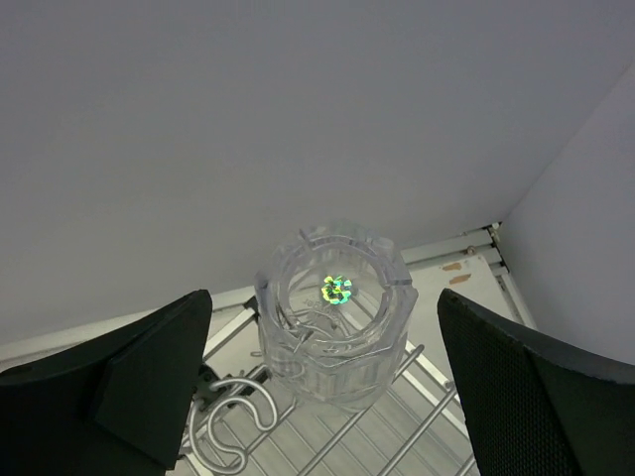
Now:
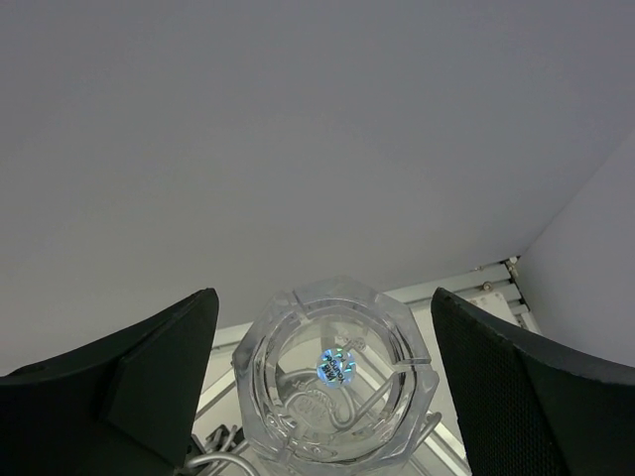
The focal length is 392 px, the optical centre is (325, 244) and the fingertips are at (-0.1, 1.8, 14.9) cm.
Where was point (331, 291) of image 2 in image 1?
[332, 231]
